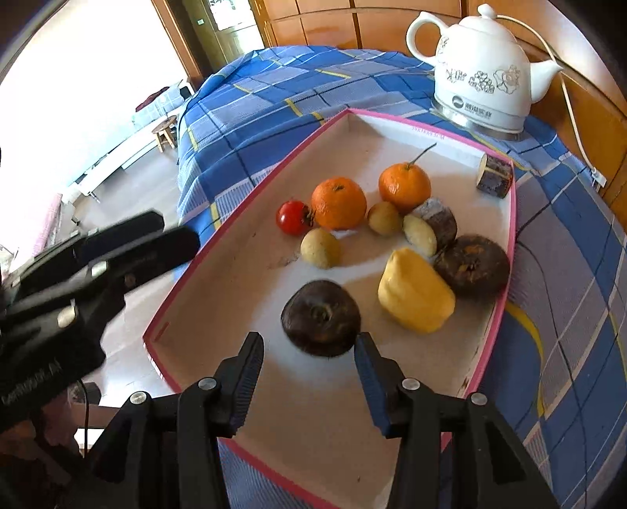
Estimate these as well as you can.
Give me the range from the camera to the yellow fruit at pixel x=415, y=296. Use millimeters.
114 mm
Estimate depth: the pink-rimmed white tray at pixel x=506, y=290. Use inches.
4.1 in
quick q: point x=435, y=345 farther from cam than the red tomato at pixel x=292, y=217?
no
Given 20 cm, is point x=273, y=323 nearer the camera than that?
yes
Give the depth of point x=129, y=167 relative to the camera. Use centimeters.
165.1 cm
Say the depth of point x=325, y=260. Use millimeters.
152 mm
